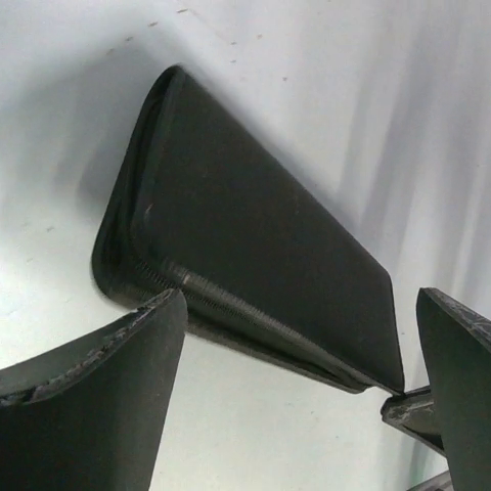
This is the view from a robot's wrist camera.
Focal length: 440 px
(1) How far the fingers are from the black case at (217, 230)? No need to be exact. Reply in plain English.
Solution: approx 0.06 m
